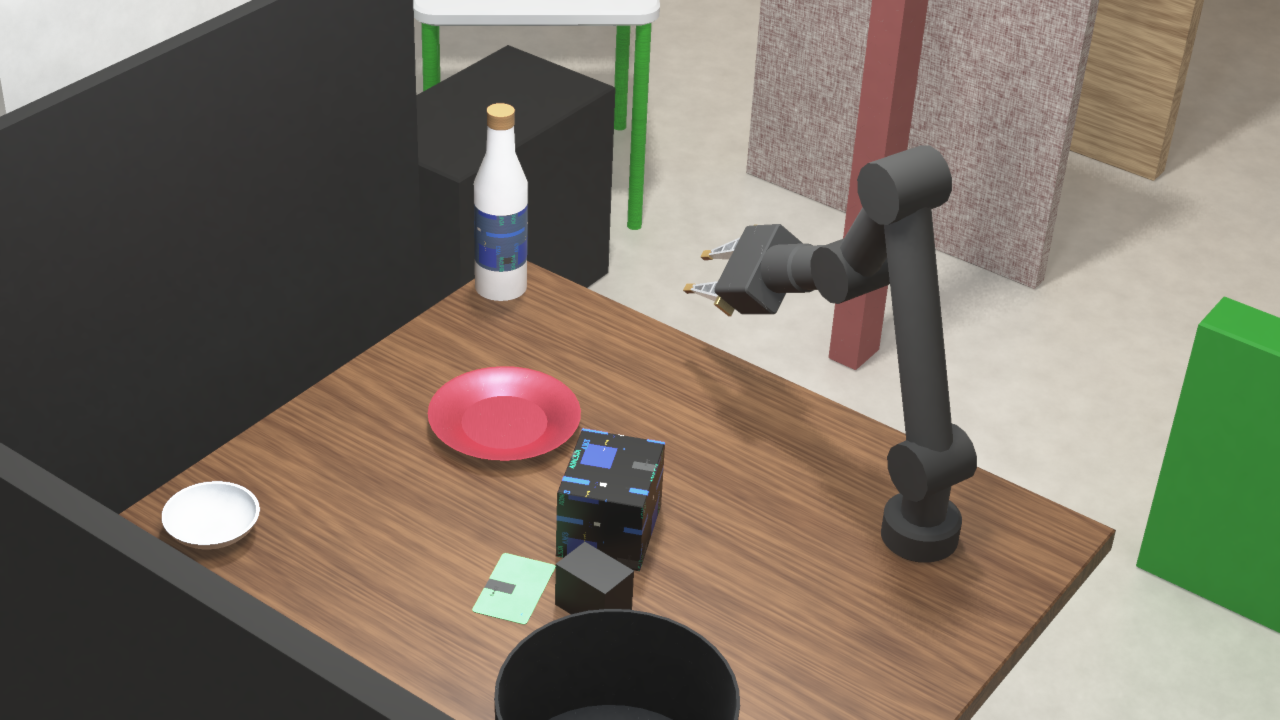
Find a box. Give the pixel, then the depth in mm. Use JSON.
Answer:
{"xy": [610, 496], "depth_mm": 1833}

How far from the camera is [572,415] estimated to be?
2.038 m

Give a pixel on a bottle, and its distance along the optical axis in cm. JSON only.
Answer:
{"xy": [500, 212], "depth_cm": 215.8}

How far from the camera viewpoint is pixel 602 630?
167.2cm

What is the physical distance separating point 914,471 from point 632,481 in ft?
0.876

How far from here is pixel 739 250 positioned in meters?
2.033

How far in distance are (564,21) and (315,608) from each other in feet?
5.994

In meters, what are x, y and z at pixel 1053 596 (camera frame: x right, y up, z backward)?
(0.396, -0.227, -1.867)

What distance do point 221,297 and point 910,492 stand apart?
0.801 m

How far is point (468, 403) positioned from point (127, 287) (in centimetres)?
37.3

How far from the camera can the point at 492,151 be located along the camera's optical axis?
2.131 meters

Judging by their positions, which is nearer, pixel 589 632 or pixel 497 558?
pixel 589 632

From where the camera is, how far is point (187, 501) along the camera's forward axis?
1.906 m

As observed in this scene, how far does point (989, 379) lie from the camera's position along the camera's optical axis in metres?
3.373

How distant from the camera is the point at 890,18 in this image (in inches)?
117.66

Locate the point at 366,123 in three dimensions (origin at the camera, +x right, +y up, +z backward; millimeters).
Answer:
(-315, 272, -2241)

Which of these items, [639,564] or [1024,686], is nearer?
[639,564]

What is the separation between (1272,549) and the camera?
9.270 ft

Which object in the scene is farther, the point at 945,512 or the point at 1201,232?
the point at 1201,232
